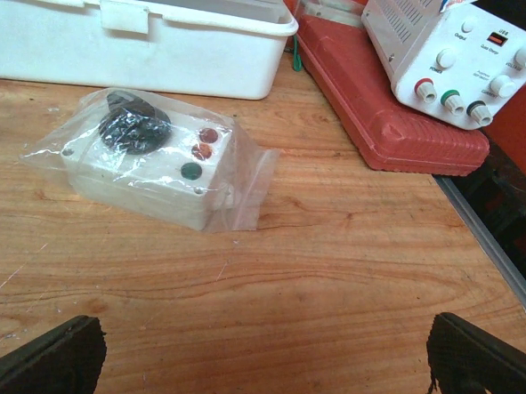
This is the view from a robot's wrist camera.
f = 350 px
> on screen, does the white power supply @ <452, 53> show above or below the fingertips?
above
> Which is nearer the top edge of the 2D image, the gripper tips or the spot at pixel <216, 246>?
the spot at pixel <216, 246>
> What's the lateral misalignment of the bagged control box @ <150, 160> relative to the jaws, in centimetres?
6.3 centimetres left
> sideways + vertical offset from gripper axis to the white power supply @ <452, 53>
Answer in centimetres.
13.4 centimetres right; 6.3 centimetres up
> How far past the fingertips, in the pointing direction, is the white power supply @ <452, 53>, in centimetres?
roughly 20.6 centimetres
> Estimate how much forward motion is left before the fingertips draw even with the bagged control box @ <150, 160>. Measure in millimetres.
roughly 107 millimetres
